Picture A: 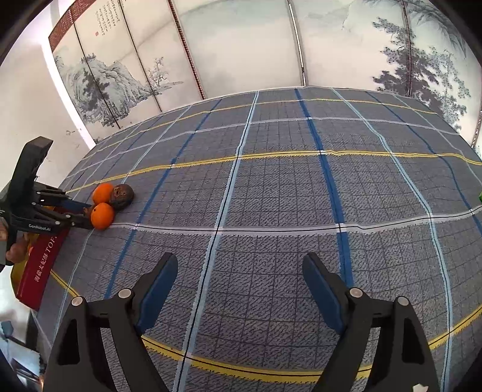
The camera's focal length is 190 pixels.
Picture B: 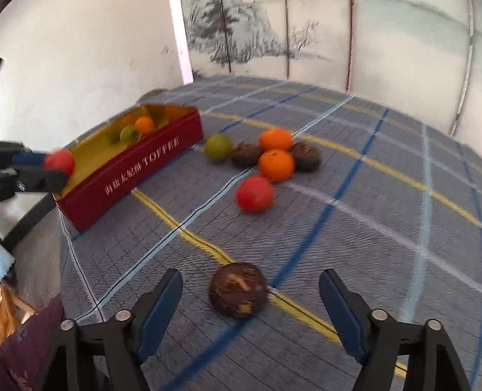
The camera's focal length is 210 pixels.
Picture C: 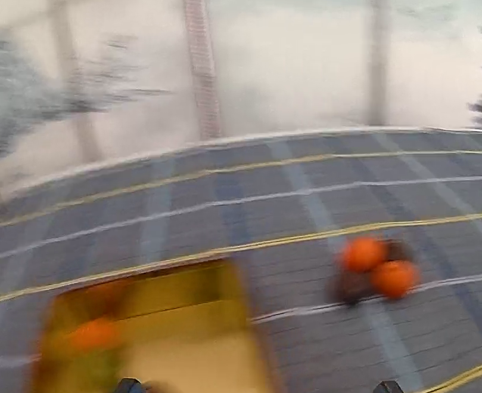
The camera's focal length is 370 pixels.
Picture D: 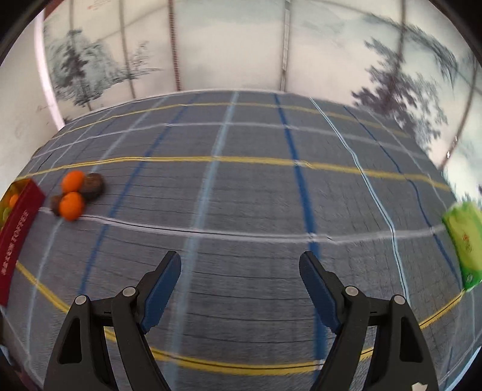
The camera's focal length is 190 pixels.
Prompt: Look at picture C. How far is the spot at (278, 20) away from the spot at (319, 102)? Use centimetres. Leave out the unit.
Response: 27.0

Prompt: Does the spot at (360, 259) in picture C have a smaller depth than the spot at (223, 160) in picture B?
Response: no

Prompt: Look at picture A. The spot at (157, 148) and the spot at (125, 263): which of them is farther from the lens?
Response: spot at (157, 148)

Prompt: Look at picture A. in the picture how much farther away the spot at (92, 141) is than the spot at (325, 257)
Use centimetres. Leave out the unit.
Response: 125.5

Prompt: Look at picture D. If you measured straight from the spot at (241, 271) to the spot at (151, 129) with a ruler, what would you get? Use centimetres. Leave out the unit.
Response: 30.1

